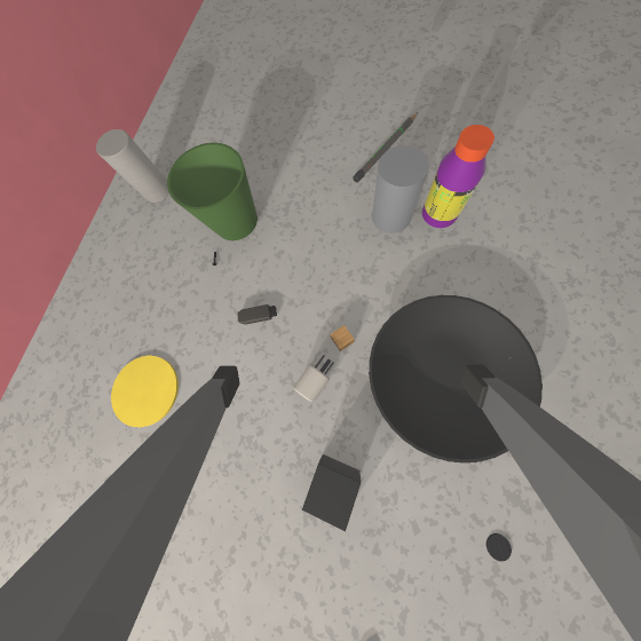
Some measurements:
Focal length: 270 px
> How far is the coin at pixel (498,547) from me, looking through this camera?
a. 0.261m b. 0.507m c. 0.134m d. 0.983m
a.
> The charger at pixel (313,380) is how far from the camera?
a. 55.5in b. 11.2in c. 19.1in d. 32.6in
b.
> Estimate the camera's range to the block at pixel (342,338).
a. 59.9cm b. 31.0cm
b.
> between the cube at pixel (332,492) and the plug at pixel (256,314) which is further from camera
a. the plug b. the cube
a.
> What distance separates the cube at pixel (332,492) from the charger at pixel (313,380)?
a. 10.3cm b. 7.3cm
a.
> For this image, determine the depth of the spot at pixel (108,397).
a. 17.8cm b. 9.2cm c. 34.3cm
c.
